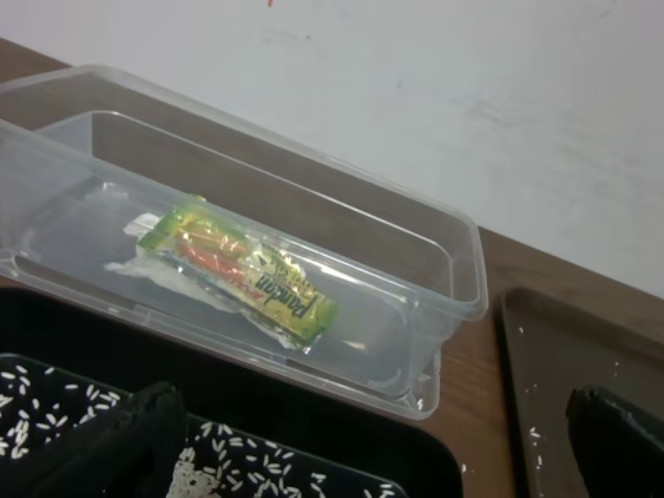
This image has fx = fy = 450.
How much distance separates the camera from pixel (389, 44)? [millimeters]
532

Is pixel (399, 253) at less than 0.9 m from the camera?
Yes

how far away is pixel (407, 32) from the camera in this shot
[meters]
0.521

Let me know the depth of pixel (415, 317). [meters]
0.274

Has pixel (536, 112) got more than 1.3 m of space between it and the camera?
No

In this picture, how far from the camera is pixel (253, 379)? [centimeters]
25.1

